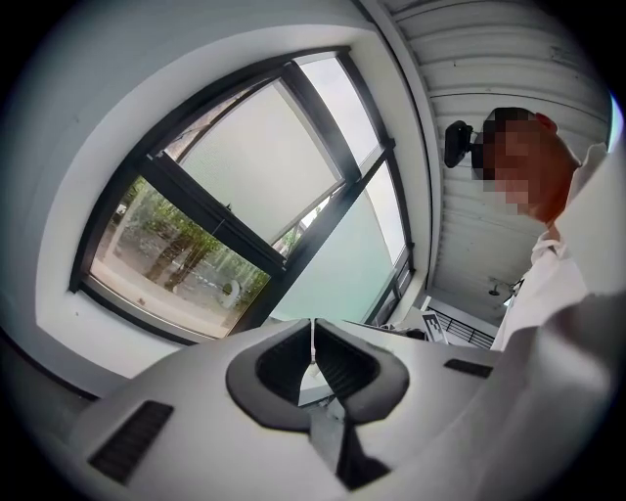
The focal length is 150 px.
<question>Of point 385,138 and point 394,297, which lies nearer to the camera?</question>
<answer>point 385,138</answer>
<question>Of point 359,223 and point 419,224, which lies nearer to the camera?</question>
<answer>point 359,223</answer>
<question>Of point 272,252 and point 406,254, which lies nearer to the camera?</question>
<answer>point 272,252</answer>
